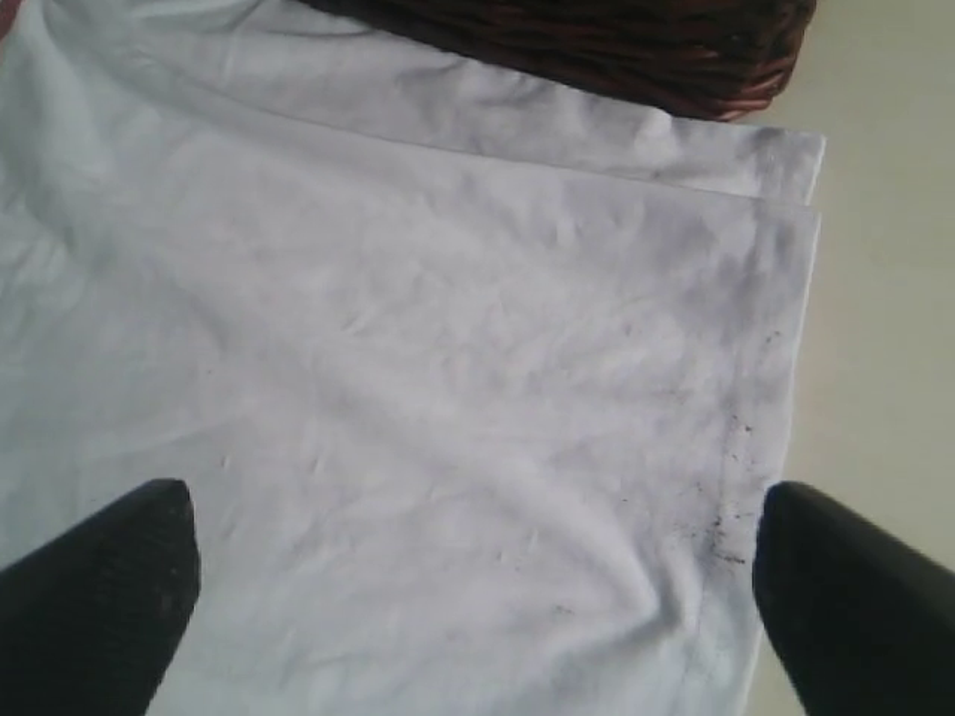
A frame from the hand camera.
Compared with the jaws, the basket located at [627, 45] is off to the right.
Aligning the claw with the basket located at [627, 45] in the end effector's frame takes 0.066 m right and 0.075 m up.
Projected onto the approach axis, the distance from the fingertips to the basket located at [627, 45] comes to 0.227 m.
